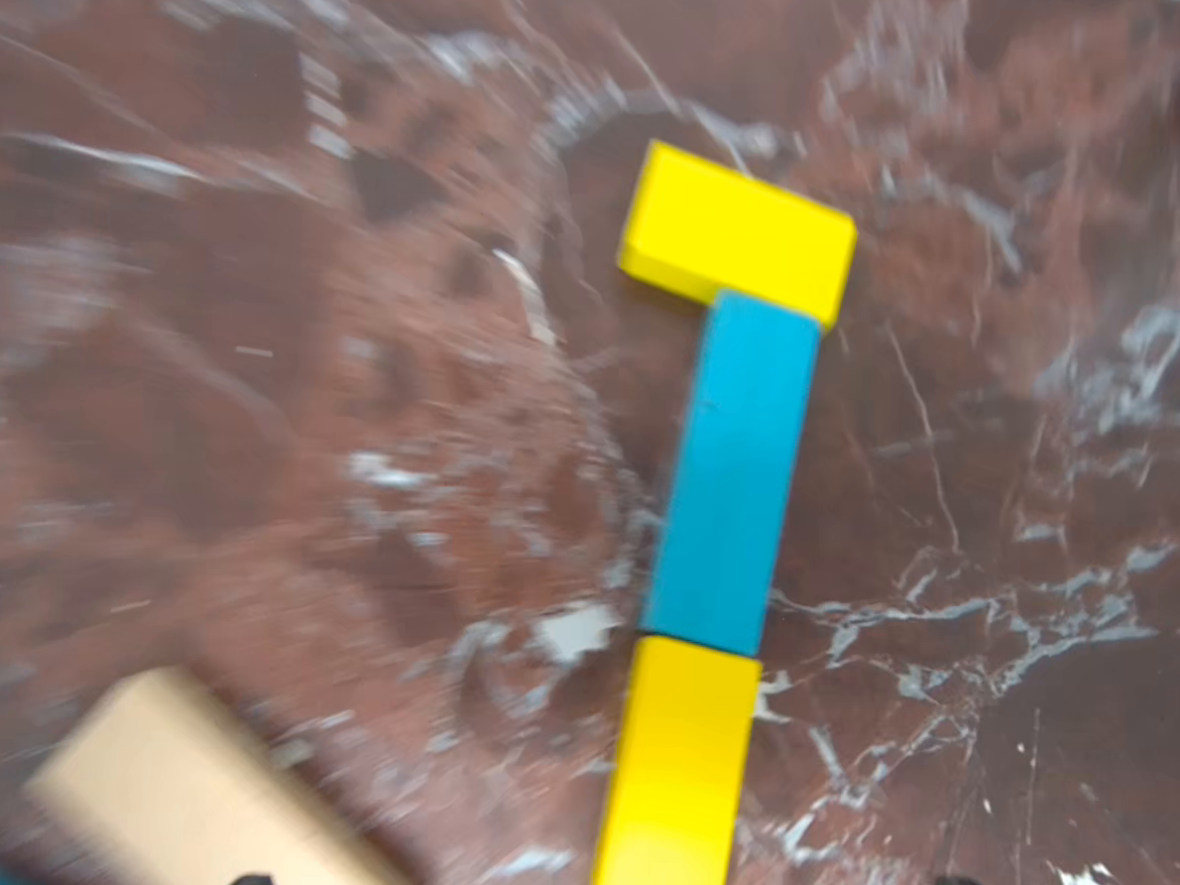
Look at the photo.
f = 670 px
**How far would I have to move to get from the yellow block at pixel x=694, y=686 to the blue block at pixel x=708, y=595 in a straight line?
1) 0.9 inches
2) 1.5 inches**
1

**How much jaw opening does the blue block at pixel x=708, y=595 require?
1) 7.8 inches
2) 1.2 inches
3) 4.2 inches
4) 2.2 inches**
2

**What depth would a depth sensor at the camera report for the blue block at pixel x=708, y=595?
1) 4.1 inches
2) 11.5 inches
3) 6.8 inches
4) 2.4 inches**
3

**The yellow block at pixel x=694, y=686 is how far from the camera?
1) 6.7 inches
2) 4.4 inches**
1

